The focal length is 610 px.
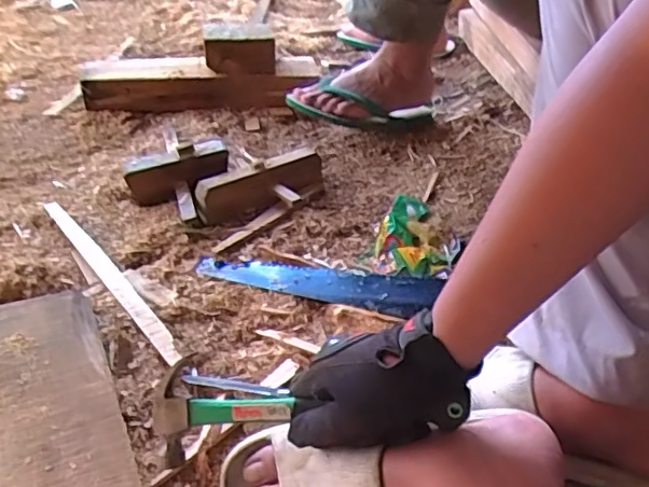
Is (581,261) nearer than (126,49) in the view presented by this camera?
Yes

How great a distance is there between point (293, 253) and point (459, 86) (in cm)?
57.8

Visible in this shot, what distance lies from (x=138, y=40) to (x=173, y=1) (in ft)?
0.713

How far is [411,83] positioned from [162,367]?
0.622 meters

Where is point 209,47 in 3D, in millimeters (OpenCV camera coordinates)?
(-210, -358, 1112)

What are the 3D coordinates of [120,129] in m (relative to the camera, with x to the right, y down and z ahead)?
(-0.340, -0.189, 1.013)

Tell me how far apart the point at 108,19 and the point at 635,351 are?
1.343 m

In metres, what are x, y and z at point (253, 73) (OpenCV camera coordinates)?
(-0.123, -0.296, 1.062)

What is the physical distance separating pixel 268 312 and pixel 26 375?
262mm

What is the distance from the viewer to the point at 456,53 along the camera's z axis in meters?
1.272

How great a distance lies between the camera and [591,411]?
0.539m

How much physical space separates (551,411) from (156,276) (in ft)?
1.543

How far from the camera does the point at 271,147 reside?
39.31 inches

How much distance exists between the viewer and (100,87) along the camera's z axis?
41.43 inches

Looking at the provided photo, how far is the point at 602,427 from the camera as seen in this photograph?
0.538m

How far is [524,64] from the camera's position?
1047 millimetres

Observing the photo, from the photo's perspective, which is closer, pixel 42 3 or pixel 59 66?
pixel 59 66

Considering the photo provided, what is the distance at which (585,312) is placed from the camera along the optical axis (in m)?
0.529

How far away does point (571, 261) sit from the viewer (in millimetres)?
416

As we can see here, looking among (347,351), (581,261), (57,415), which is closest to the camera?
(581,261)

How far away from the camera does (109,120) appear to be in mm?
1023

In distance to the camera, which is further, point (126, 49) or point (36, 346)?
point (126, 49)

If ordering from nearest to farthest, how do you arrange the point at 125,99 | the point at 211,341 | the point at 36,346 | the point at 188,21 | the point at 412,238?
the point at 36,346 < the point at 211,341 < the point at 412,238 < the point at 125,99 < the point at 188,21
